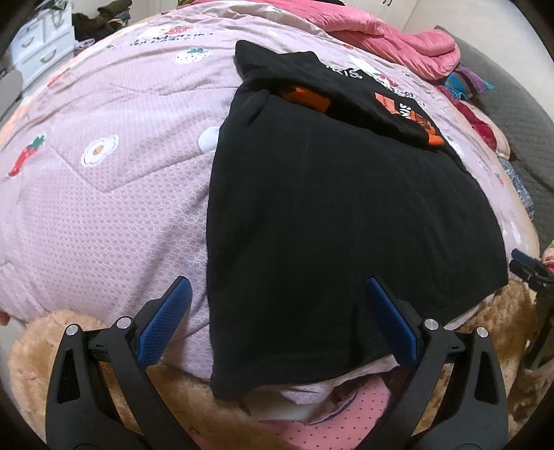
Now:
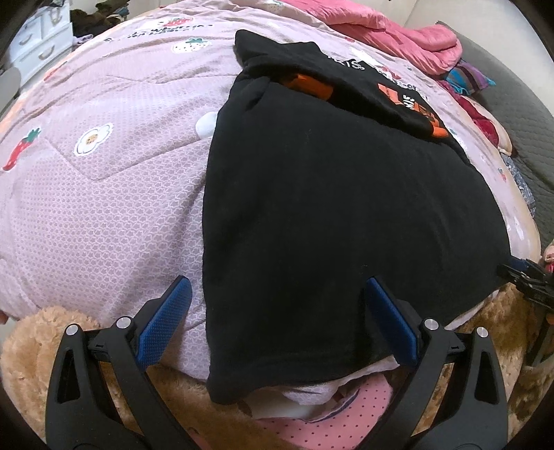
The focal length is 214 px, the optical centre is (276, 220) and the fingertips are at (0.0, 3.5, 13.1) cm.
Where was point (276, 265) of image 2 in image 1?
[275, 273]
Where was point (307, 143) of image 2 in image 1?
[305, 157]
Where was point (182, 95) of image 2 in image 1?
[184, 108]
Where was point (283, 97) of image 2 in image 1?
[282, 109]
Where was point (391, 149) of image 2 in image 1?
[387, 158]
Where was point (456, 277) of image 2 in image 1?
[453, 280]
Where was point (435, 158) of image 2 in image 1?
[431, 165]
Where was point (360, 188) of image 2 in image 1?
[356, 198]
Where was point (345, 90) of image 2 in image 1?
[342, 102]
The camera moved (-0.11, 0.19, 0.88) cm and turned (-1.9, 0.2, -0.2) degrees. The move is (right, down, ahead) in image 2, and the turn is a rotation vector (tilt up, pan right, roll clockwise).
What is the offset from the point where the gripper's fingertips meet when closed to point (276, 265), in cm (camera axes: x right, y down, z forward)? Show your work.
In image 1: (275, 273)
Lens distortion: small
Without the rotation = (275, 273) rotated by (1.9, -0.2, 0.2) degrees = (274, 266)
Shift in x = 274 - 276 = -2 px, too small to triangulate
Estimated depth ≈ 10.3 cm
Right of the camera = (x - centre x) × depth / focal length = (276 - 276) × 10.3 / 214 = 0.0 cm
Down from the camera = (y - centre y) × depth / focal length = (265 - 220) × 10.3 / 214 = 2.2 cm
From the fingertips = (right, down, depth) - fingertips = (0.0, 2.2, 10.3) - (0.0, 3.5, 13.1) = (0.0, -1.3, -2.8) cm
Would closing now pinch that exact spot? no
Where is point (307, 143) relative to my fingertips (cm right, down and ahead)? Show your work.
In image 1: (305, 157)
Lens distortion: small
Without the rotation = (305, 157) rotated by (1.9, -0.2, 0.2) degrees = (305, 149)
Shift in y = 149 - 143 = 6 px, too small to triangulate
Estimated depth ≈ 13.8 cm
Right of the camera ≈ 2.1 cm
Down from the camera ≈ -5.2 cm
From the fingertips = (right, down, depth) - fingertips = (2.1, -5.2, 13.8) - (0.0, 3.5, 13.1) = (2.1, -8.7, 0.7) cm
Would closing now pinch that exact spot? no
